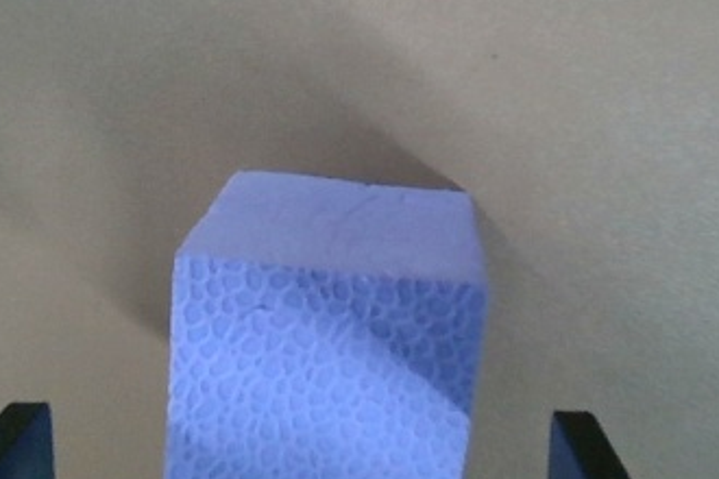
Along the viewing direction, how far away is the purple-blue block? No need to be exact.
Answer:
16 cm
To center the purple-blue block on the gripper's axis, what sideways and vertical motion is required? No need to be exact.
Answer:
right by 1 cm; up by 3 cm
